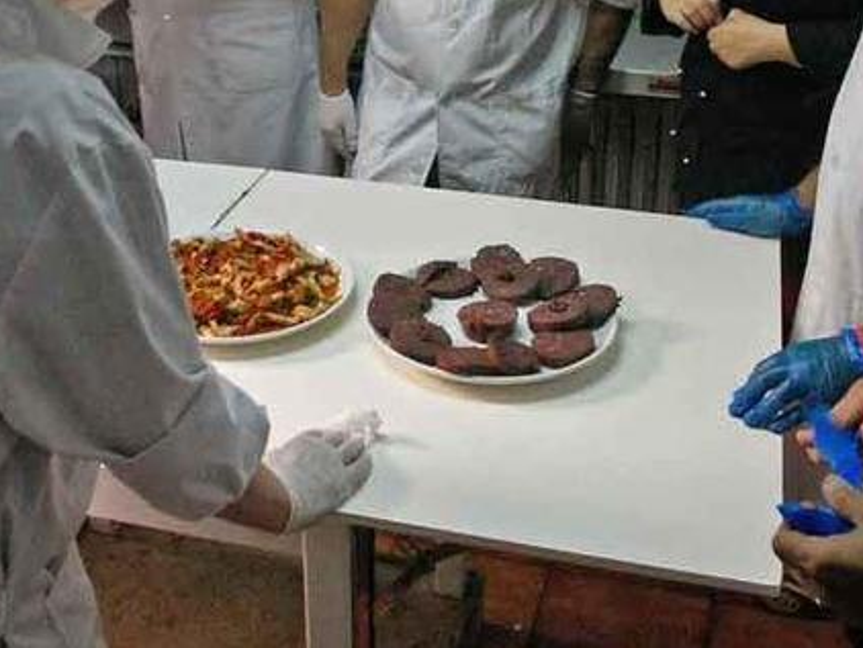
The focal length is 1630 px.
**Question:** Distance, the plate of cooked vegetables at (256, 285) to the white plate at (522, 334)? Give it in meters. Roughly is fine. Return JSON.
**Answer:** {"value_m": 0.3}

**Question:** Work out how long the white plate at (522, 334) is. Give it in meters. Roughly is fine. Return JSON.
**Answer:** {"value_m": 0.3}

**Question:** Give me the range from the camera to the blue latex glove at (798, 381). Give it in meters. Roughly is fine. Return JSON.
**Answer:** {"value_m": 1.8}

